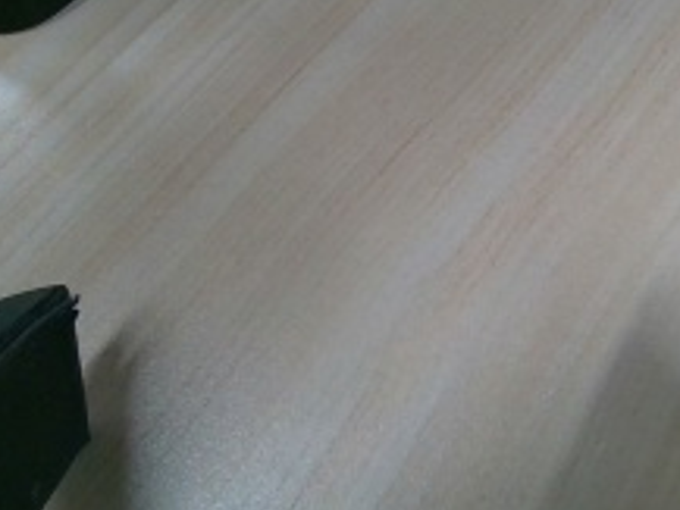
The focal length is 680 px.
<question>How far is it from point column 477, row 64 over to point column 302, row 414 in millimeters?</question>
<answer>73</answer>
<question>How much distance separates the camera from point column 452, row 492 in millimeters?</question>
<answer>93</answer>
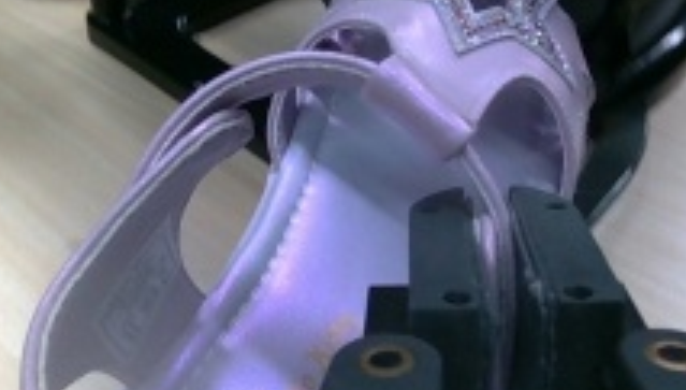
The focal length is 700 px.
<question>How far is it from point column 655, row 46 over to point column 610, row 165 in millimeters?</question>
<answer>136</answer>
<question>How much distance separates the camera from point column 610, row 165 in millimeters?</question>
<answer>324</answer>
